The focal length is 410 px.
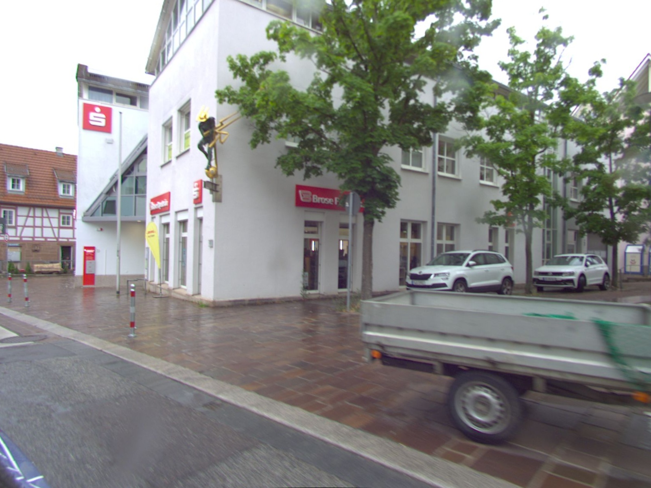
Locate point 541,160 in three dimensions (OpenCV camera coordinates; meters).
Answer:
(8.05, -3.02, 15.18)

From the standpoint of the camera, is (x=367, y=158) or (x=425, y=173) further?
(x=425, y=173)

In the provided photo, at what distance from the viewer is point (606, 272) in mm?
18361

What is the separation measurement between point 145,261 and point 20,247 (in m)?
19.2

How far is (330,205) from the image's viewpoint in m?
13.1

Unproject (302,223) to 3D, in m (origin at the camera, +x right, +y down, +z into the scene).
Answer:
(-0.72, -0.63, 12.56)

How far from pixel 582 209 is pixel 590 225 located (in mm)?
1103

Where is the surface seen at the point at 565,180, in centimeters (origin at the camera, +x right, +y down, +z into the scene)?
(1338, -346, 2271)

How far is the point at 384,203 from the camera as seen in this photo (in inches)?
435

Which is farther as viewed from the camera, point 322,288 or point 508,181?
point 508,181

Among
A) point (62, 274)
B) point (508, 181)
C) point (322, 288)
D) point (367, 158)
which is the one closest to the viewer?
point (367, 158)

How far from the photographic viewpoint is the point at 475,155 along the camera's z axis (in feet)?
49.5

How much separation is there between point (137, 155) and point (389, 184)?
13.4 meters

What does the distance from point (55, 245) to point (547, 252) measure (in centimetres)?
3651

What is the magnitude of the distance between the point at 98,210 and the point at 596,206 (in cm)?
2531

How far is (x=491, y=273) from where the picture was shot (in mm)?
13084

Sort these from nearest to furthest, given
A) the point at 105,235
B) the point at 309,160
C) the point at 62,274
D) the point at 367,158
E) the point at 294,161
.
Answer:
the point at 367,158
the point at 294,161
the point at 309,160
the point at 105,235
the point at 62,274

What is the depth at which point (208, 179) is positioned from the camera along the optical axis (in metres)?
10.7

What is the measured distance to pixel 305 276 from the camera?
12.7 meters

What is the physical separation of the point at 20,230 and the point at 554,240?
38.3 metres

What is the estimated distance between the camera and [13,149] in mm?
35283

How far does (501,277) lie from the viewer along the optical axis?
44.3 feet

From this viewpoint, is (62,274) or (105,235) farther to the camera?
(62,274)
